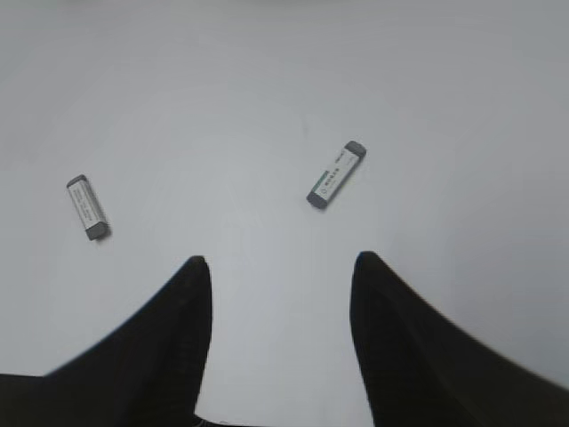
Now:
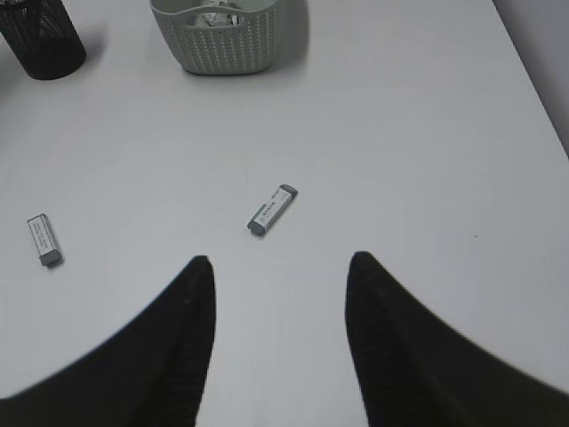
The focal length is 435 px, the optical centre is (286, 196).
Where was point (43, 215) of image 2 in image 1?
[82, 178]
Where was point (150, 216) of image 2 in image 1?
[196, 180]
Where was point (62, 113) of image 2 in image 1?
[83, 39]
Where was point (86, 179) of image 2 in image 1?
[121, 130]
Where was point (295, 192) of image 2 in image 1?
[364, 152]
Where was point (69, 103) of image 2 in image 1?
[89, 25]
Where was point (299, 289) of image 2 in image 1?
hidden
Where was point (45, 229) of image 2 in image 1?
[87, 196]
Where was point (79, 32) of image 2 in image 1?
out of view
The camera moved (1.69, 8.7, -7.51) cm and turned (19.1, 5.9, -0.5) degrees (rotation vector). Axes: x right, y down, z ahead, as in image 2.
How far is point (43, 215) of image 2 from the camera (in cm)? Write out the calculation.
Match in image 1: (82, 178)
Lens distortion: small
With the camera's turn undone = (82, 178) rotated by (-19.1, -5.9, 0.5) degrees = (13, 328)
Disparity in y = 328 - 215 = 113 px
Pixels from centre = 328 - 196 = 132 px
Depth = (focal length * move down - pixels from centre * move ahead) / disparity = (435 * 8.7 - 132 * (-7.51)) / 113 = (3784.5 - (-991.32)) / 113 = 4775.82 / 113 = 42.3 cm
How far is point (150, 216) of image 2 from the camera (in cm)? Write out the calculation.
Match in image 1: (196, 180)
Lens distortion: small
With the camera's turn undone = (196, 180) rotated by (-19.1, -5.9, 0.5) degrees = (142, 330)
Disparity in y = 330 - 216 = 114 px
Pixels from centre = 330 - 196 = 134 px
Depth = (focal length * move down - pixels from centre * move ahead) / disparity = (435 * 8.7 - 134 * (-7.51)) / 114 = (3784.5 - (-1006.34)) / 114 = 4790.84 / 114 = 42.0 cm
